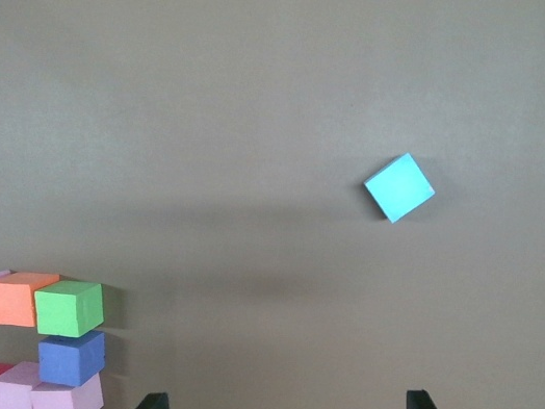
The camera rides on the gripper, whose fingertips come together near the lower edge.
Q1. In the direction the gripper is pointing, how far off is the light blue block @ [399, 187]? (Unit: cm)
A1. 32.4

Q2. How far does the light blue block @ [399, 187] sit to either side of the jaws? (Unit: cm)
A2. right 11.3

